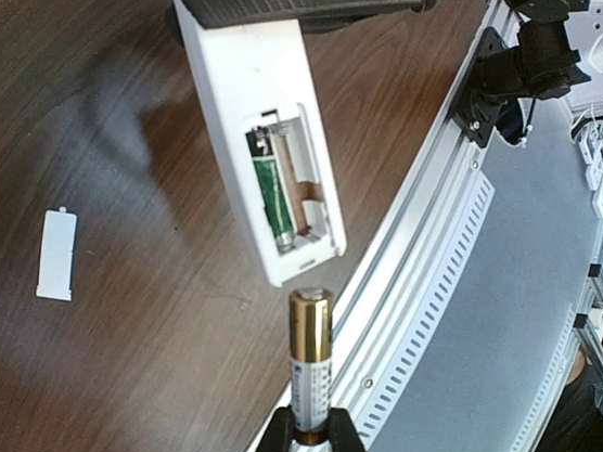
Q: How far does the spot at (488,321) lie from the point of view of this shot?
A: 16.3 in
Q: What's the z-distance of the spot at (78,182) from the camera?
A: 9.0 in
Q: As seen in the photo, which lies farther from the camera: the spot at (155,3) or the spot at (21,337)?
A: the spot at (155,3)
